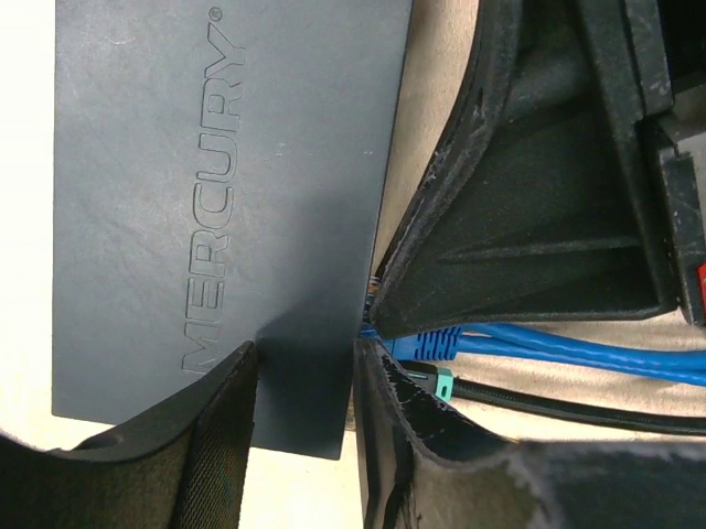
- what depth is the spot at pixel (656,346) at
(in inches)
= 6.9
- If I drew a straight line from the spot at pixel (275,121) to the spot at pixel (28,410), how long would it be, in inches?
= 6.1
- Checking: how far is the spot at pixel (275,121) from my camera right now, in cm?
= 13.4
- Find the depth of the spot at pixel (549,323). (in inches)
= 6.8
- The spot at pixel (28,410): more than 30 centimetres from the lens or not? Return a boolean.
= false
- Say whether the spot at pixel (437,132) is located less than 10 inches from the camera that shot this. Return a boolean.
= true
